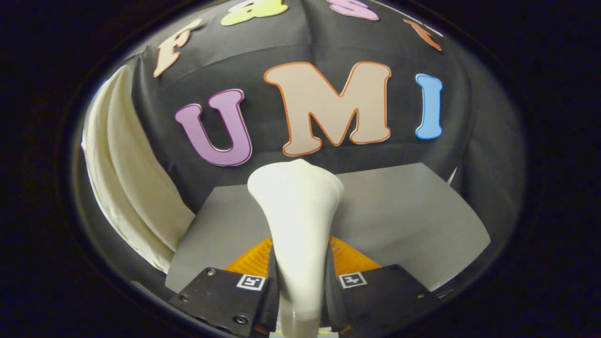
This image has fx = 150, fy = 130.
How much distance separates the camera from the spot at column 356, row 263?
8.6 cm
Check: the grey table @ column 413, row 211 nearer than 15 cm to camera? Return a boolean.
false
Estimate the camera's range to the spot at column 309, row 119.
41.6 cm
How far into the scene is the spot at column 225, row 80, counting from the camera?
31.6 cm
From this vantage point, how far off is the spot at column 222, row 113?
38.3 cm
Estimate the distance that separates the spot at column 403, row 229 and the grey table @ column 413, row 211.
6.4 cm
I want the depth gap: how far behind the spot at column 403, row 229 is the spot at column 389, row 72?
9.4 cm
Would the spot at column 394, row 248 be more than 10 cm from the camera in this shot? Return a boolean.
true
